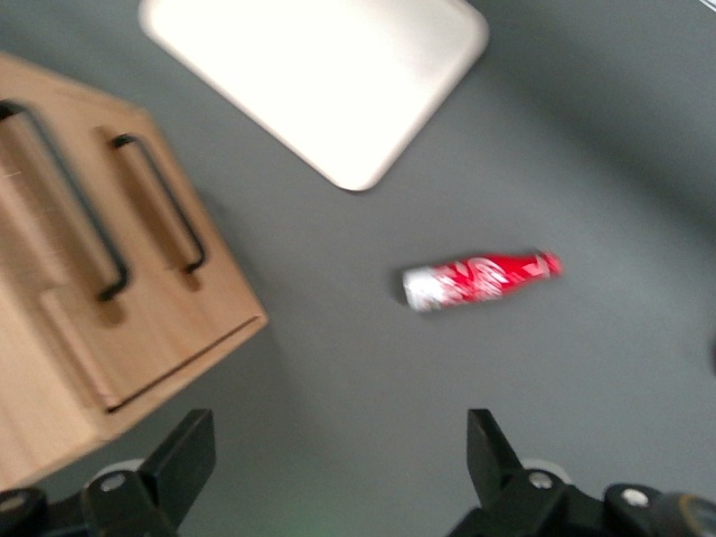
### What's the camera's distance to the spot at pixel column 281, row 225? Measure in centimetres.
60.0 cm

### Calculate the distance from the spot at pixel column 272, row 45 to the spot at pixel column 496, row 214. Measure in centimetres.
36.8 cm

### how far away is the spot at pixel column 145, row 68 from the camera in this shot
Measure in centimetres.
58.6 cm

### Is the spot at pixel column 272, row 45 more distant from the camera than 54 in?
no

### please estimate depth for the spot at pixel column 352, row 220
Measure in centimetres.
58.8 cm

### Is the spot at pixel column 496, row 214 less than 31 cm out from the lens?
no

